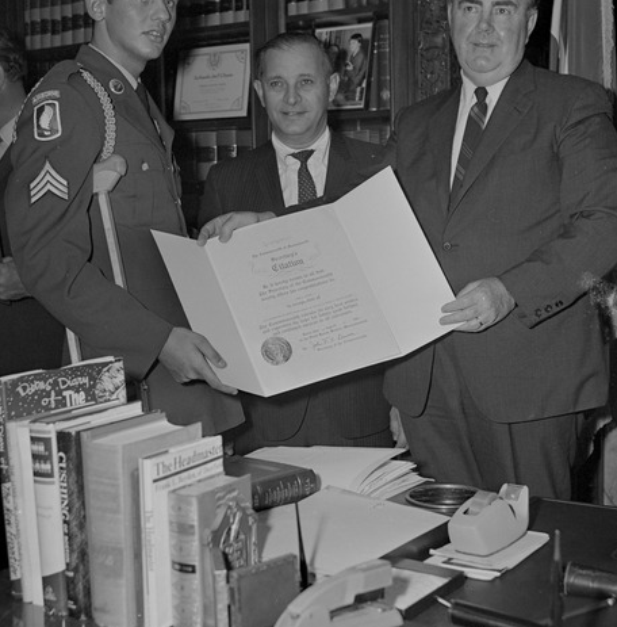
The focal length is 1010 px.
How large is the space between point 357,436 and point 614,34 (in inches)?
41.0

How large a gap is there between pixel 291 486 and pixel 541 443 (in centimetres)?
68

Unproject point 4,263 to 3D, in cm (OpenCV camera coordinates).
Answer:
(-57, -9, 189)

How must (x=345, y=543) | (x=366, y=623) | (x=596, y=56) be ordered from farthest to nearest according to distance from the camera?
(x=596, y=56)
(x=345, y=543)
(x=366, y=623)

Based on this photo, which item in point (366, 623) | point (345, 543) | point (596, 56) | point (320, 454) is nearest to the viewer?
point (366, 623)

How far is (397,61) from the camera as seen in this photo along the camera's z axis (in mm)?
2178

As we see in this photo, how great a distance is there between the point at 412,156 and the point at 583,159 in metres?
0.33

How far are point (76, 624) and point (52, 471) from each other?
21 cm

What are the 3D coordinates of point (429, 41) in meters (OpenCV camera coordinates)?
(0.27, -0.60, 2.20)

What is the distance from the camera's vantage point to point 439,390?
6.54 ft

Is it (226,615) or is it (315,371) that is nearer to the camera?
(226,615)

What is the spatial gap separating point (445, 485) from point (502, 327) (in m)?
0.41

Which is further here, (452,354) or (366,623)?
(452,354)

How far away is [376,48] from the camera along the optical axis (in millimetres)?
2213

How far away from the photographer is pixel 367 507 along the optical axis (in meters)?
1.58

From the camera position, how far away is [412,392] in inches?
78.4

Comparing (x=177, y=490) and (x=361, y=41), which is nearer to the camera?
(x=177, y=490)

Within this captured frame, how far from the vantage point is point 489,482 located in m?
2.02

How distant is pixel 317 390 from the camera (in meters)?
1.96

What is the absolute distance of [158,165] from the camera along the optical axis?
76.6 inches

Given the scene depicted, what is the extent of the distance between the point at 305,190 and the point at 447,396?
1.63ft

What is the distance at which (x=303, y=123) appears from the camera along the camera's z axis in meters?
2.04

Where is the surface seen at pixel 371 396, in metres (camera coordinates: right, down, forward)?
(0.12, 0.16, 2.00)
